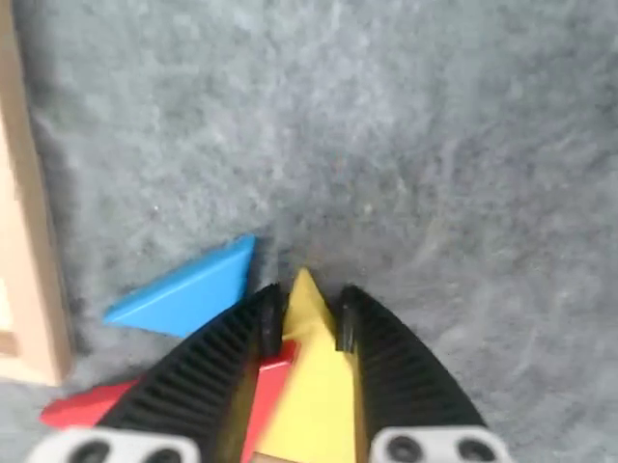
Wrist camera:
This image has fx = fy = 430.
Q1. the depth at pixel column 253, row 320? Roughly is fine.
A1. Around 108 mm.

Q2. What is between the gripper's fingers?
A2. A yellow piece with a pointed tip is between the gripper's fingers.

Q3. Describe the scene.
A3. A gripper with two dark fingers reaches in from the bottom of the view over a mottled grey surface. A yellow pointed piece lies between the fingers, with red and blue pieces close by. Part of a light wooden frame or tray shows at the left edge.

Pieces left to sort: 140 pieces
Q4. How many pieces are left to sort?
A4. There are 140 pieces left to sort.

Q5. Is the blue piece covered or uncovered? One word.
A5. Uncovered

